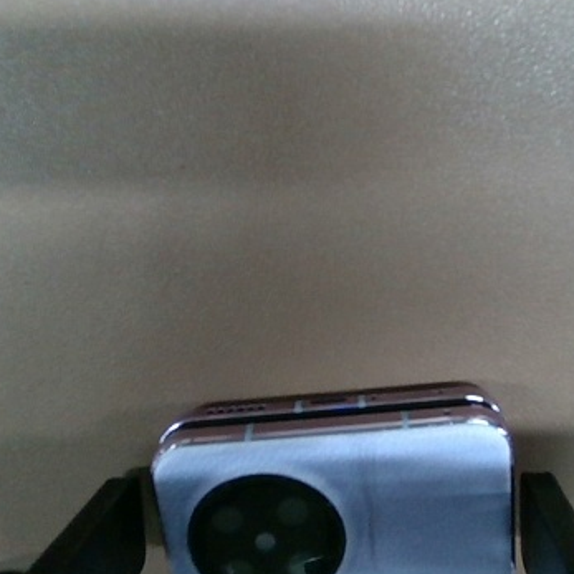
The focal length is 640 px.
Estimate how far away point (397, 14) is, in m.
0.120
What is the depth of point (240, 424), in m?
0.135
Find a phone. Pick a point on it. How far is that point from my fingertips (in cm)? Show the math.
Where the fingertips would meet: pixel (332, 485), depth: about 16.4 cm
Phone: pixel (331, 518), depth: about 13.5 cm
Ahead = object depth - fingertip depth = 13.5 - 16.4 = -2.9 cm
Right of the fingertips: about 0.2 cm
Down from the fingertips: about -0.4 cm
Total distance = sqrt(ahead^2 + right^2 + down^2) = sqrt((-2.9)^2 + 0.2^2 + (-0.4)^2) = 2.9 cm
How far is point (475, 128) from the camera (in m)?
0.126
